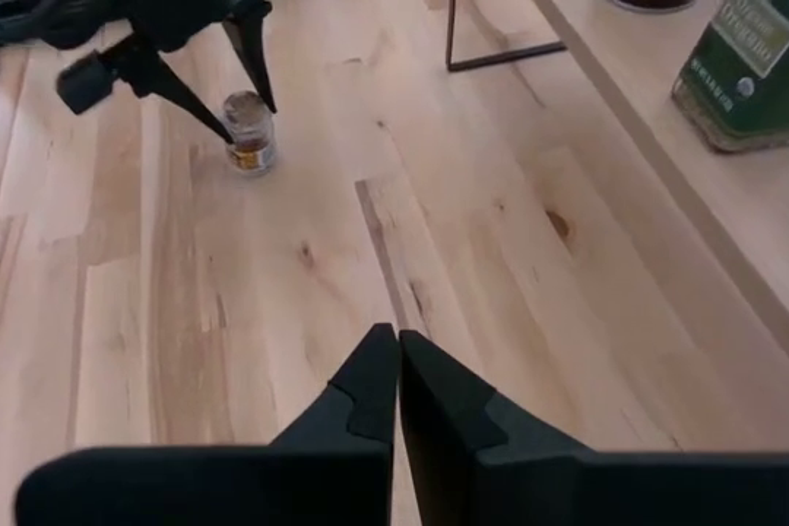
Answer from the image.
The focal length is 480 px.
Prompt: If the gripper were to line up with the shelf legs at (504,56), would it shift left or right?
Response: right

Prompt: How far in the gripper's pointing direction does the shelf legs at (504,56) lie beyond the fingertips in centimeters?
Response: 39.5

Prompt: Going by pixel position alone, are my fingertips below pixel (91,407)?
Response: no

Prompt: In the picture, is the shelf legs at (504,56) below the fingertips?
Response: no

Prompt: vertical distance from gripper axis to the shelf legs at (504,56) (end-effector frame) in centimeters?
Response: 8.6 up

